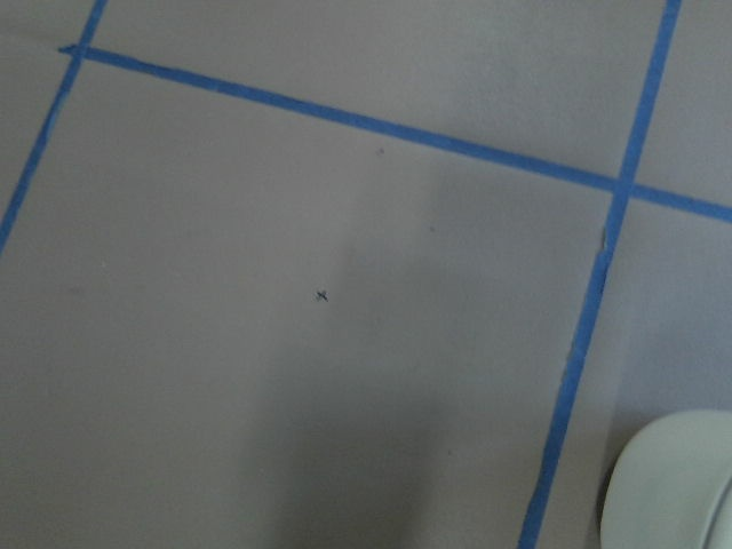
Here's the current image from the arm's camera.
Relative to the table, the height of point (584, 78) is 0 mm.
